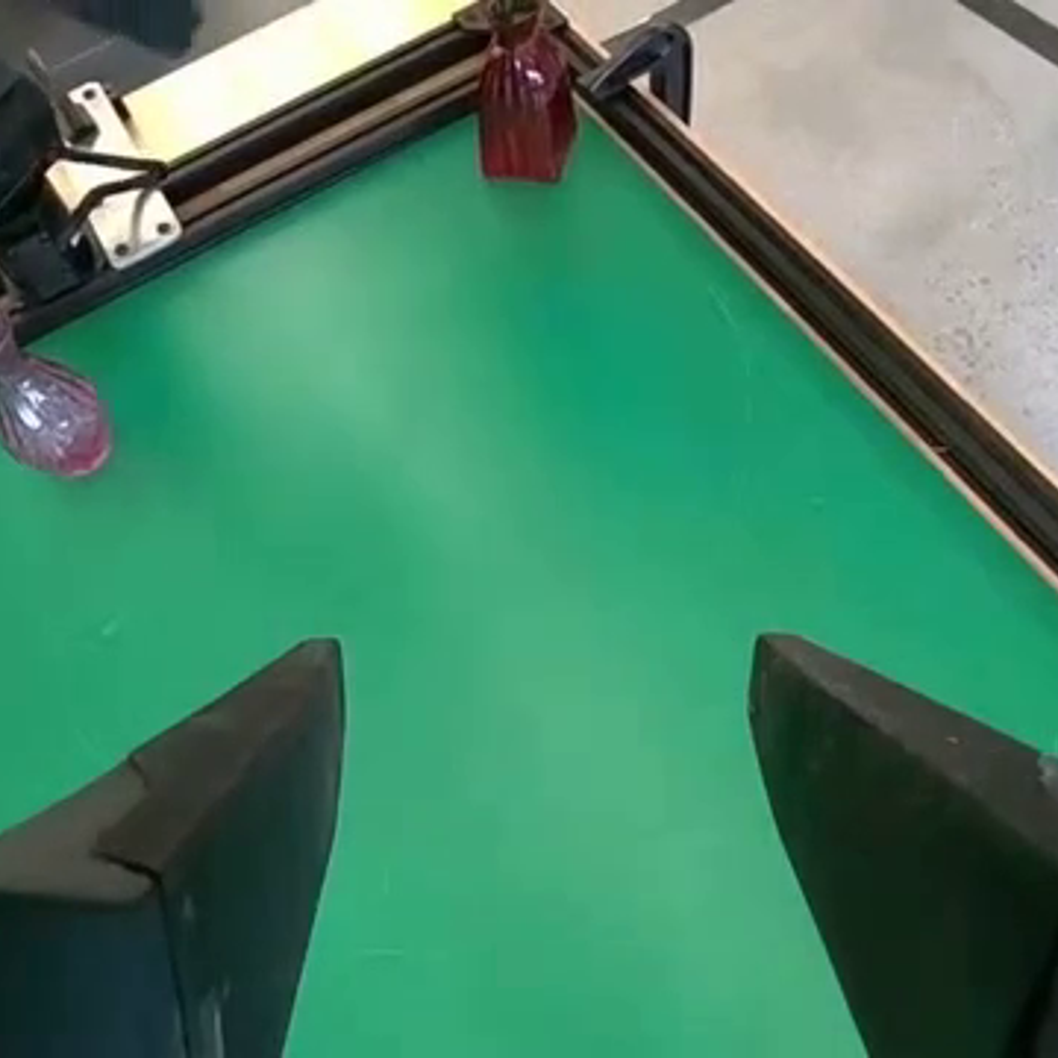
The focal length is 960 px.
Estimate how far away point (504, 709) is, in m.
0.458
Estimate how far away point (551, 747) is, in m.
0.446
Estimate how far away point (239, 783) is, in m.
0.071
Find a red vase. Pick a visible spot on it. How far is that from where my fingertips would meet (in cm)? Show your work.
Where the fingertips would meet: pixel (538, 685), depth ≈ 10.9 cm
Red vase: pixel (524, 104), depth ≈ 56.2 cm
Forward = object depth − fingertip depth = 56.2 − 10.9 = 45.3 cm
Right of the fingertips ≈ 3.6 cm
Down from the fingertips ≈ -26.4 cm
Straight-line distance = √(forward² + right² + down²) = √(45.3² + 3.6² + (-26.4)²) = 52.6 cm
